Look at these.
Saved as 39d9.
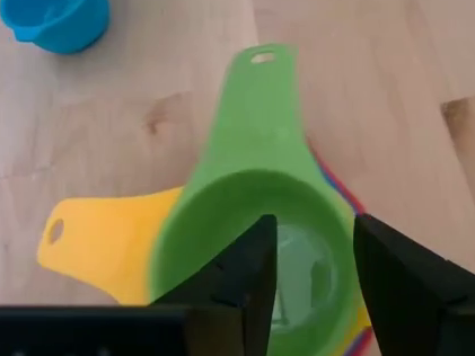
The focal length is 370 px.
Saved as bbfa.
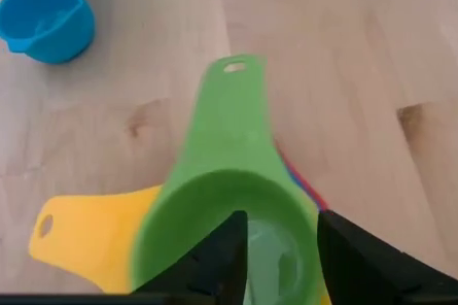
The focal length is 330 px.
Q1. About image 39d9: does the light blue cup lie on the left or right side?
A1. Left

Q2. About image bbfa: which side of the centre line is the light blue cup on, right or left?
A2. Left

